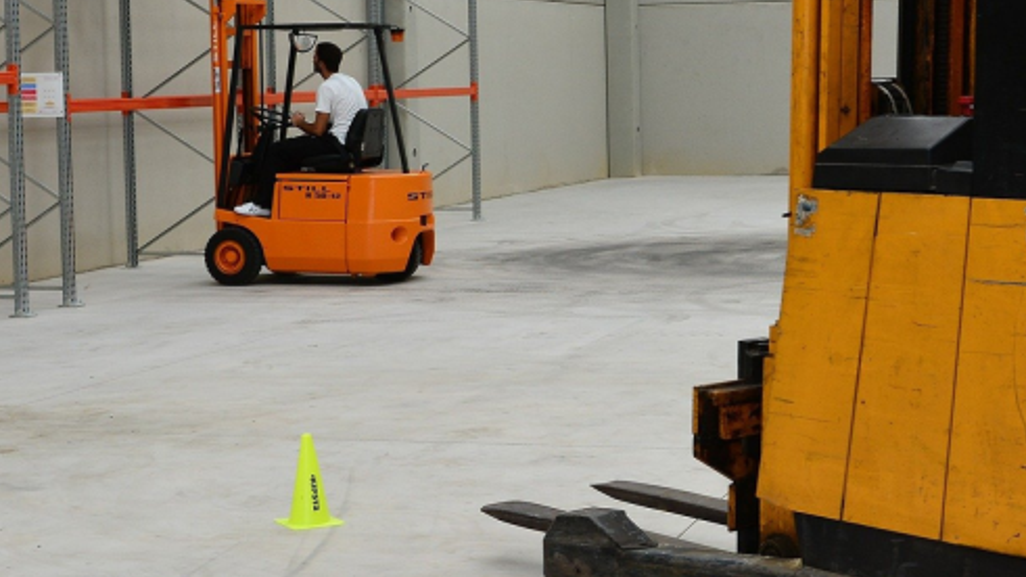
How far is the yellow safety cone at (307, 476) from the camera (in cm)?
611.3
